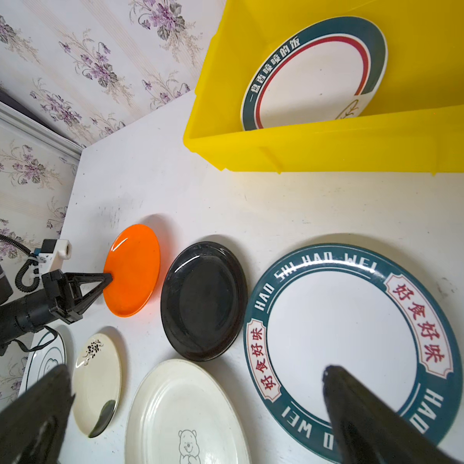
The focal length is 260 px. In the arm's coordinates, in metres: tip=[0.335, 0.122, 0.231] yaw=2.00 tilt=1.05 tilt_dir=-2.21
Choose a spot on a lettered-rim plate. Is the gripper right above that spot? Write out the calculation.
Lettered-rim plate: pixel (438, 381)
Spot straight below the gripper: (336, 358)
Offset right in the picture ≈ 0.071 m
Offset up in the picture ≈ -0.014 m
Picture right, in the arm's axes = (cos(yaw), sin(yaw)) = (cos(2.00), sin(2.00)) = (-0.416, 0.909)
Picture up, in the arm's axes = (-sin(yaw), cos(yaw)) = (-0.909, -0.416)
Move = offset right * picture right + offset up * picture up = 0.071 * (-0.416, 0.909) + (-0.014) * (-0.909, -0.416) = (-0.017, 0.070) m
New position = tip + move = (0.335, 0.122) + (-0.017, 0.070) = (0.318, 0.192) m
Distance to move = sqrt((-0.017)^2 + 0.070^2) = 0.072 m
Lined up (within 0.02 m)? 0.072 >= 0.02, so no
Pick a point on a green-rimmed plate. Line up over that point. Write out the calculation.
Green-rimmed plate: pixel (338, 306)
Spot straight below the gripper: (336, 358)
Offset right in the picture ≈ 0.010 m
Offset up in the picture ≈ 0.044 m
Picture right, in the arm's axes = (cos(yaw), sin(yaw)) = (cos(2.00), sin(2.00)) = (-0.416, 0.909)
Picture up, in the arm's axes = (-sin(yaw), cos(yaw)) = (-0.909, -0.416)
Move = offset right * picture right + offset up * picture up = 0.010 * (-0.416, 0.909) + 0.044 * (-0.909, -0.416) = (-0.044, -0.009) m
New position = tip + move = (0.335, 0.122) + (-0.044, -0.009) = (0.291, 0.113) m
Distance to move = sqrt((-0.044)^2 + (-0.009)^2) = 0.045 m
Lined up before the move (within 0.02 m)? 0.045 >= 0.02, so no
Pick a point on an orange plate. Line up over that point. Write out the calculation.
Orange plate: pixel (132, 263)
Spot straight below the gripper: (336, 358)
Offset right in the picture ≈ -0.329 m
Offset up in the picture ≈ 0.148 m
Picture right, in the arm's axes = (cos(yaw), sin(yaw)) = (cos(2.00), sin(2.00)) = (-0.416, 0.909)
Picture up, in the arm's axes = (-sin(yaw), cos(yaw)) = (-0.909, -0.416)
Move = offset right * picture right + offset up * picture up = -0.329 * (-0.416, 0.909) + 0.148 * (-0.909, -0.416) = (0.002, -0.361) m
New position = tip + move = (0.335, 0.122) + (0.002, -0.361) = (0.337, -0.239) m
Distance to move = sqrt(0.002^2 + (-0.361)^2) = 0.361 m
Lined up before the move (within 0.02 m)? 0.361 >= 0.02, so no
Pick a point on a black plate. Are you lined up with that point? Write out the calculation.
Black plate: pixel (203, 290)
Spot straight below the gripper: (336, 358)
Offset right in the picture ≈ -0.158 m
Offset up in the picture ≈ 0.079 m
Picture right, in the arm's axes = (cos(yaw), sin(yaw)) = (cos(2.00), sin(2.00)) = (-0.416, 0.909)
Picture up, in the arm's axes = (-sin(yaw), cos(yaw)) = (-0.909, -0.416)
Move = offset right * picture right + offset up * picture up = -0.158 * (-0.416, 0.909) + 0.079 * (-0.909, -0.416) = (-0.006, -0.176) m
New position = tip + move = (0.335, 0.122) + (-0.006, -0.176) = (0.329, -0.054) m
Distance to move = sqrt((-0.006)^2 + (-0.176)^2) = 0.176 m
Lined up (within 0.02 m)? 0.176 >= 0.02, so no
